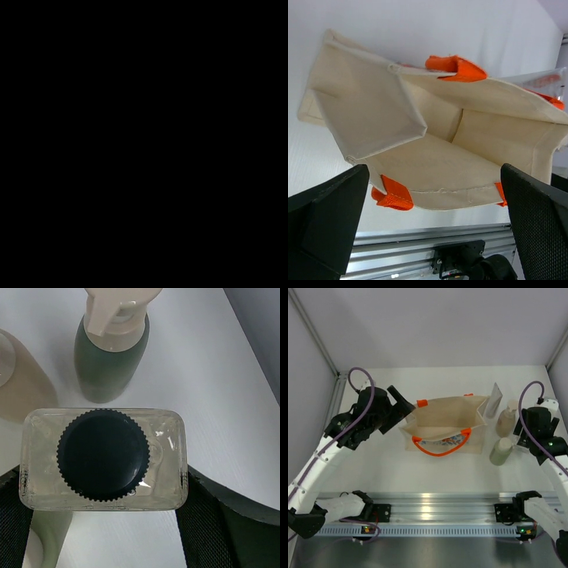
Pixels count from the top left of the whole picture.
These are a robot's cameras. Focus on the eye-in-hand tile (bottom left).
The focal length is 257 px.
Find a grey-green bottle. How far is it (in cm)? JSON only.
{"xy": [111, 352], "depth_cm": 19.6}
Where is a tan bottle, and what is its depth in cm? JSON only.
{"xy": [6, 373], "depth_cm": 18.2}
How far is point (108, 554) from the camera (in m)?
0.319
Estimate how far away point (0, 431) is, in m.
0.322
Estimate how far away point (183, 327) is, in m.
0.348
